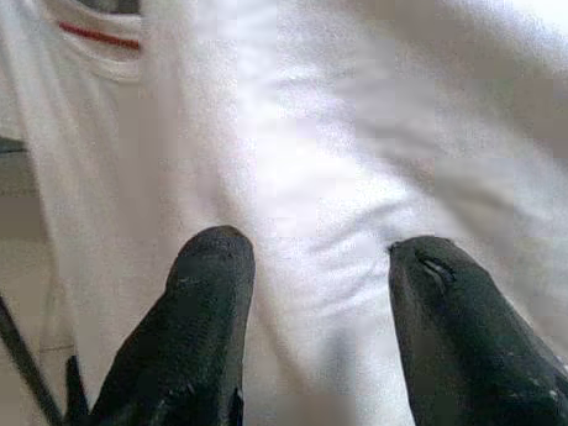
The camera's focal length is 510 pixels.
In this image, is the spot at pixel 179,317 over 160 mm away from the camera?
Nope
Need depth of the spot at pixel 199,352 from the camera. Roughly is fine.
About 65 mm
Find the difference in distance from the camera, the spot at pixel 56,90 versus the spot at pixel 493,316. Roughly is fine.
About 384 mm
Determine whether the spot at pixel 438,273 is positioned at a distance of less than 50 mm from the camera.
Nope
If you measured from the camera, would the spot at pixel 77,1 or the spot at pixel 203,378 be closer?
The spot at pixel 203,378
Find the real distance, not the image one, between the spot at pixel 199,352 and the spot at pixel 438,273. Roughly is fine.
About 39 mm
